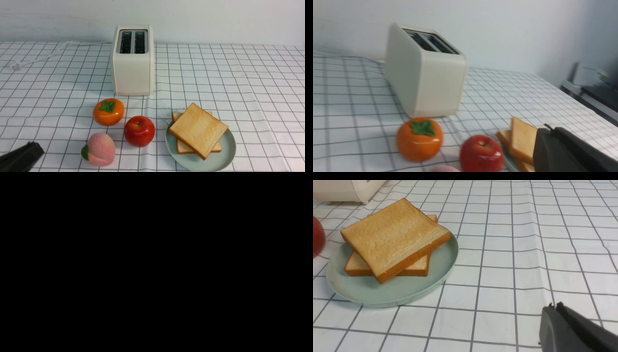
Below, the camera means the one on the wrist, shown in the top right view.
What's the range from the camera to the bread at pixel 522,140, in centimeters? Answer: From where the picture was taken, the bread at pixel 522,140 is about 48.7cm away.
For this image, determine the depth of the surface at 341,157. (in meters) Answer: The range from the camera to the surface at 341,157 is 0.336m.
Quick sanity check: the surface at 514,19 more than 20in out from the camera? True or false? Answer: True
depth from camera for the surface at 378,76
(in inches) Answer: The depth of the surface at 378,76 is 23.5in.
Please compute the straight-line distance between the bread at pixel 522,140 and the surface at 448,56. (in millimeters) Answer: Going straight from the bread at pixel 522,140 to the surface at 448,56 covers 250mm.
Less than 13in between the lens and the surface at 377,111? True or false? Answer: False
